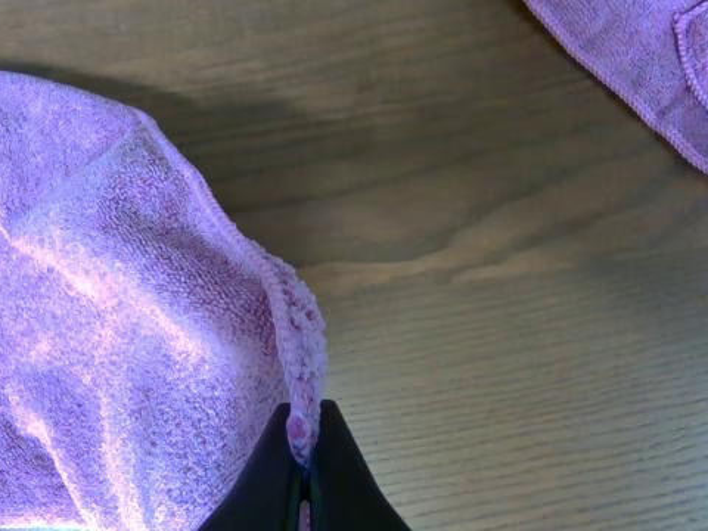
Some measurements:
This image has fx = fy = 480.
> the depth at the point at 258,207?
Depth: 22.3 centimeters.
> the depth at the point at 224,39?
Depth: 22.7 centimeters.
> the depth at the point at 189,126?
Depth: 22.2 centimeters.
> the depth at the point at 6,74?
Depth: 19.5 centimeters.
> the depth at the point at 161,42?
Depth: 22.3 centimeters.
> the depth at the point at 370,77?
Depth: 23.3 centimeters.
